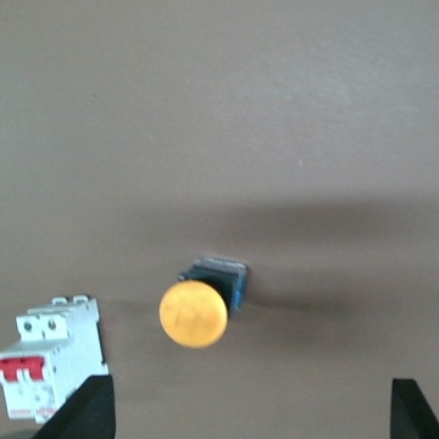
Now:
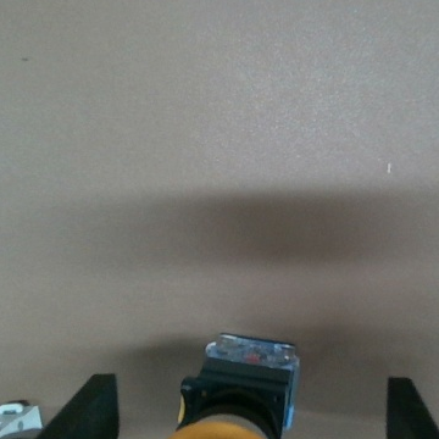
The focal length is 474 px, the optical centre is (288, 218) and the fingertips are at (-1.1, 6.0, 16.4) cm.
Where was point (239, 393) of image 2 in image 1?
[209, 279]
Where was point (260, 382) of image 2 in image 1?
[220, 276]
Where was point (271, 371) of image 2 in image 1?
[228, 274]
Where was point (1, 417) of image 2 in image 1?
[76, 304]
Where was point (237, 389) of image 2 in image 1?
[208, 279]
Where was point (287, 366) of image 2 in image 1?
[237, 272]
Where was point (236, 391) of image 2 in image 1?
[207, 278]
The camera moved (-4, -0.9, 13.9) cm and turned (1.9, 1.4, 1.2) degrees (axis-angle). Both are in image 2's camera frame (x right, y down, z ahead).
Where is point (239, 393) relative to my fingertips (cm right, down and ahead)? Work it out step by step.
In image 1: (209, 279)
Lens distortion: small
Corrected for the turn = (209, 279) rotated by (-1.9, -1.4, -1.2) degrees = (198, 297)
Shift in y = 297 - 393 = -96 px
Pixels from centre = 297 - 218 = 79 px
Depth = (focal length * move down - pixels from centre * move ahead) / shift = (474 * (-0.9) - 79 * 13.9) / (-96) = (-426.6 - 1098.1) / (-96) = -1524.7 / (-96) = 15.9 cm
Right of the camera = (x - centre x) * depth / focal length = (239 - 288) * 15.9 / 474 = -1.6 cm
Down from the camera = (y - centre y) * depth / focal length = (393 - 218) * 15.9 / 474 = 5.9 cm
Offset = (right, down, depth) - fingertips = (-1.6, 5.9, 15.9) - (-1.1, 6.0, 16.4) = (-0.5, -0.1, -0.5) cm
Between the fingers? yes
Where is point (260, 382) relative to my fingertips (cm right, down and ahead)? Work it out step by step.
In image 1: (220, 276)
Lens distortion: small
Corrected for the turn = (220, 276) rotated by (-1.9, -1.4, -1.2) degrees = (209, 294)
Shift in y = 294 - 382 = -88 px
Pixels from centre = 294 - 218 = 76 px
Depth = (focal length * move down - pixels from centre * move ahead) / shift = (474 * (-0.9) - 76 * 13.9) / (-88) = (-426.6 - 1056.4) / (-88) = -1483 / (-88) = 16.9 cm
Right of the camera = (x - centre x) * depth / focal length = (260 - 288) * 16.9 / 474 = -1.0 cm
Down from the camera = (y - centre y) * depth / focal length = (382 - 218) * 16.9 / 474 = 5.8 cm
Offset = (right, down, depth) - fingertips = (-1.0, 5.8, 16.9) - (-1.1, 6.0, 16.4) = (0.1, -0.2, 0.5) cm
Between the fingers? maybe
